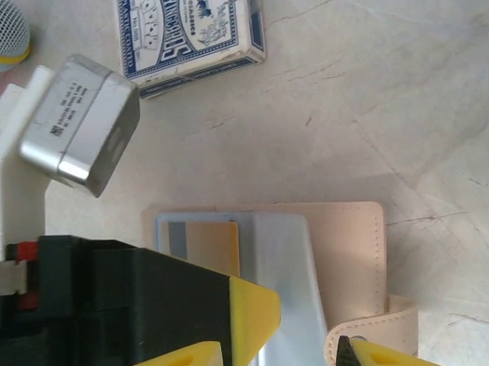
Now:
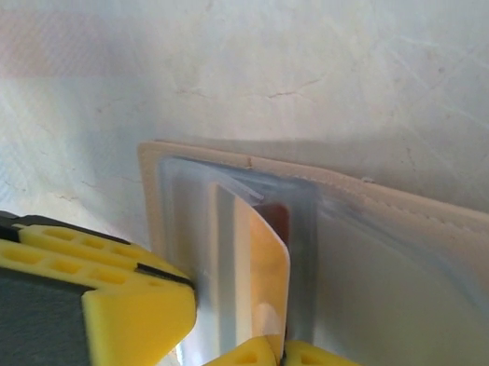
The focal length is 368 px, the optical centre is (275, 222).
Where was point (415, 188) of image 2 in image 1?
[283, 200]
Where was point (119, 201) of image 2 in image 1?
hidden
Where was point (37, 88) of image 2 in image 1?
[47, 197]
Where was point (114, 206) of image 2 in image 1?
hidden
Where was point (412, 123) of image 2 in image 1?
[277, 174]
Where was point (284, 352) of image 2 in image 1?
on the gripper
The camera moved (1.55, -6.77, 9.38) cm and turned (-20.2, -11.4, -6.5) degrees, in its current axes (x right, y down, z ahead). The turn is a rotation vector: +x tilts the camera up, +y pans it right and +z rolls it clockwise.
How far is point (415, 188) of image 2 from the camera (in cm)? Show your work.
Same point in image 1: (283, 200)
Lens distortion: small
Without the rotation = (283, 200) rotated by (20.2, 11.4, 6.5) degrees = (373, 64)
Parallax in y = 64 - 188 = -124 px
Pixels from centre = 64 - 222 = -158 px
Depth = (focal length * move down - pixels from centre * move ahead) / parallax = (368 * (-6.77) - (-158) * 9.38) / (-124) = (-2491.36 - (-1482.04)) / (-124) = -1009.32 / (-124) = 8.1 cm
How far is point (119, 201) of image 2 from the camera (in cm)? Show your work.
Same point in image 1: hidden, so can't triangulate
Depth ~ 17.7 cm
